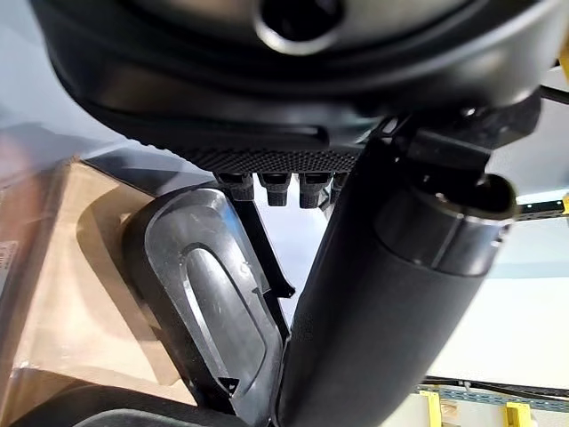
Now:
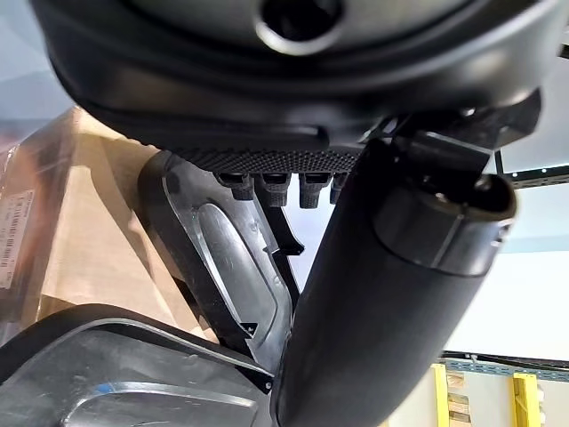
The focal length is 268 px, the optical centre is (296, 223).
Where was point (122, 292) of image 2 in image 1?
[101, 349]
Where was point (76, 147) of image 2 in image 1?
[63, 203]
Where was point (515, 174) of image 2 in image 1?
hidden
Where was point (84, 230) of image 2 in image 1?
[64, 287]
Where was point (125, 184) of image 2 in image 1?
[111, 236]
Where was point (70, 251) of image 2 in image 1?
[49, 310]
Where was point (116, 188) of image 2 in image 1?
[100, 240]
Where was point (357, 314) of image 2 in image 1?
on the gripper
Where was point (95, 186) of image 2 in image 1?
[79, 240]
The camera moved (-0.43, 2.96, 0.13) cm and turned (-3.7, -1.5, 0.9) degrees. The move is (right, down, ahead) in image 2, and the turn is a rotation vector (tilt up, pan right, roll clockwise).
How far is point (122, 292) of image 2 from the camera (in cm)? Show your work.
Match in image 1: (101, 349)
Lens distortion: small
With the camera's turn undone = (101, 349) rotated by (3.7, 1.5, -0.9) degrees = (118, 329)
Shift in y = 329 − 292 = 37 px
Pixels from centre = 329 − 223 = 106 px
Depth = (focal length × move down − pixels from centre × move ahead) / shift = (268 × 2.96 − 106 × 0.13) / 37 = (793.28 − 13.78) / 37 = 779.5 / 37 = 21.1 cm
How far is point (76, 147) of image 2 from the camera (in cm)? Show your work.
Match in image 1: (63, 203)
Lens distortion: small
With the camera's turn undone = (63, 203) rotated by (3.7, 1.5, -0.9) degrees = (73, 190)
Shift in y = 190 − 147 = 43 px
Pixels from centre = 190 − 223 = -33 px
Depth = (focal length × move down − pixels from centre × move ahead) / shift = (268 × 2.96 − (-33) × 0.13) / 43 = (793.28 − (-4.29)) / 43 = 797.57 / 43 = 18.5 cm
